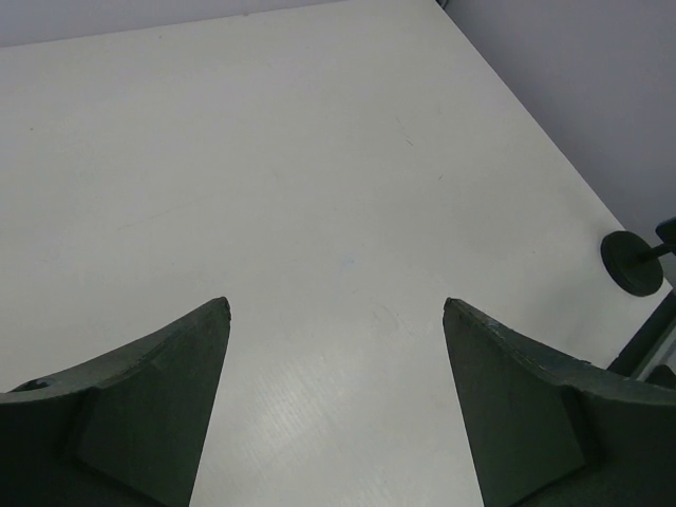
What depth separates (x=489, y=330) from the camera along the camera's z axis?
0.359 ft

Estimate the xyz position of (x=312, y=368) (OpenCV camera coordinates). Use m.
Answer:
(-0.020, 0.105, 0.427)

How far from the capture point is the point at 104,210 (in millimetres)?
421

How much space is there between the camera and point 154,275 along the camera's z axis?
0.413 m

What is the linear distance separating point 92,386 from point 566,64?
2.833ft

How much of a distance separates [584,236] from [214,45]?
61.6 cm

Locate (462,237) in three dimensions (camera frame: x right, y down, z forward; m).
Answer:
(0.176, -0.036, 0.567)

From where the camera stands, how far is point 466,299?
526mm

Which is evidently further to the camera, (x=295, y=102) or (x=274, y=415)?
(x=295, y=102)

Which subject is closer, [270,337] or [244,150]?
[270,337]

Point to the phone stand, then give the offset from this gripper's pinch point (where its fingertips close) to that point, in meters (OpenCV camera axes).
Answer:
(633, 263), offset (0.478, -0.018, 0.503)

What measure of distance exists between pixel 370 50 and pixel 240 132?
291 mm

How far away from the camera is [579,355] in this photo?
0.555 metres

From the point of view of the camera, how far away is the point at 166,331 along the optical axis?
0.371 ft

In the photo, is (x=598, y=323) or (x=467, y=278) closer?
(x=467, y=278)

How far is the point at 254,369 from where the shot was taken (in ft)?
1.338

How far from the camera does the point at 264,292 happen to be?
1.452ft

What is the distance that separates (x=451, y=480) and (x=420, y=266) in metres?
0.237
